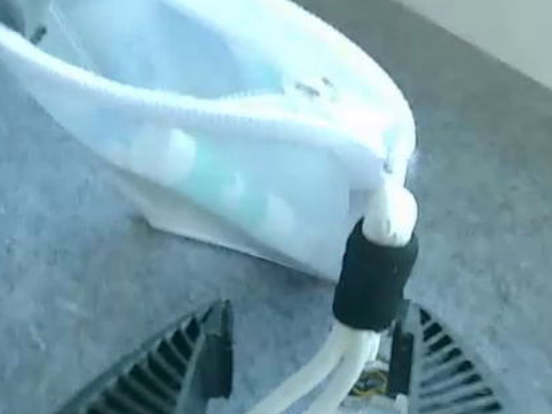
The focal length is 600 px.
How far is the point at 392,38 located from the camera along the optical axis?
52.4 centimetres

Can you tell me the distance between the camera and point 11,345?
0.902ft

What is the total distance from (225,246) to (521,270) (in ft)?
0.535

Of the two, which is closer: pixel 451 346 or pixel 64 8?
pixel 451 346

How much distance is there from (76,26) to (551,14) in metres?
0.399

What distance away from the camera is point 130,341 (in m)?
0.280

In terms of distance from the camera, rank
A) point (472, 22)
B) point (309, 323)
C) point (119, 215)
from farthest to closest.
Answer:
point (472, 22) > point (119, 215) > point (309, 323)

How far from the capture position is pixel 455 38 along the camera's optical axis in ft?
1.738

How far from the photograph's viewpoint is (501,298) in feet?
1.034

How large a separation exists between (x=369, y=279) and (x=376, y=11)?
18.41 inches

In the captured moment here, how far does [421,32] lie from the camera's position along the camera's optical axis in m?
0.534

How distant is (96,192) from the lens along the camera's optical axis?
35.2 cm

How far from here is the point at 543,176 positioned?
1.289 ft

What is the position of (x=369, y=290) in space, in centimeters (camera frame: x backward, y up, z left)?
(-14.3, -2.0, -2.2)

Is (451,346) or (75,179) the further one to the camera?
(75,179)

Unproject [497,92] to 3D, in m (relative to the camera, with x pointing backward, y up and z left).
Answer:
(-0.468, 0.089, -0.172)

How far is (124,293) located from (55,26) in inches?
6.12

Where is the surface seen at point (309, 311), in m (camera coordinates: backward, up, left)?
(-0.300, -0.052, -0.017)

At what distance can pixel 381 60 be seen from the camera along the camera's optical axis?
1.614 feet

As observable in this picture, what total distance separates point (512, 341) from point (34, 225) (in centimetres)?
25.6

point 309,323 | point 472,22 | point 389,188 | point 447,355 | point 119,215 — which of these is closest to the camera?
point 447,355

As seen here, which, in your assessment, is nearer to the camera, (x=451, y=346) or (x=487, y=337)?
(x=451, y=346)

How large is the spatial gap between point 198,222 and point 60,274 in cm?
7.4
